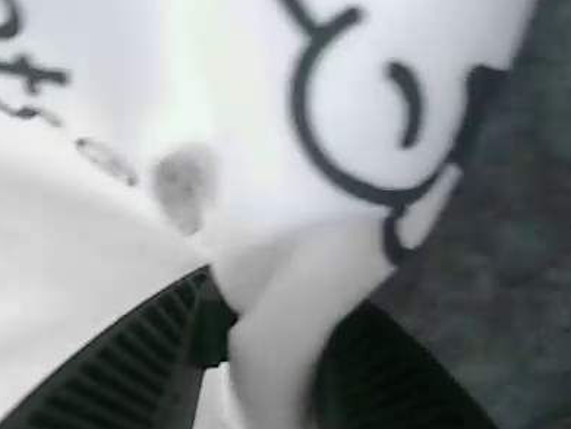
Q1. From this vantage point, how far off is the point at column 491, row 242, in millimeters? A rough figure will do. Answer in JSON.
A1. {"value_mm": 140}

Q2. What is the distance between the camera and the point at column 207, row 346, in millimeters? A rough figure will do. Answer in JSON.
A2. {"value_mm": 116}

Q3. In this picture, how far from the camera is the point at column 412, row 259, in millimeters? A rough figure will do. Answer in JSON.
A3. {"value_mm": 143}

